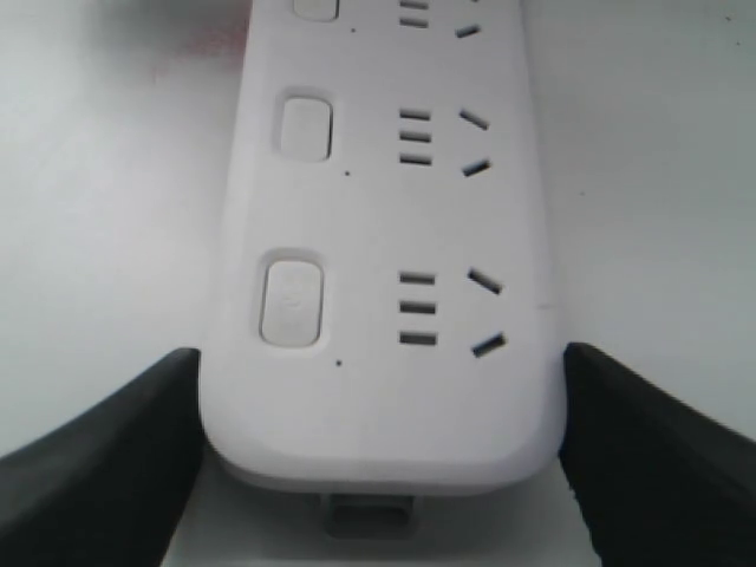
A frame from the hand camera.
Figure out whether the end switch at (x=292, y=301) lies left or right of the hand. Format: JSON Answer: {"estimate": "left"}
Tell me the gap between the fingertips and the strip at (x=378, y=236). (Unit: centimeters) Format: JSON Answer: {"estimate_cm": 3.7}
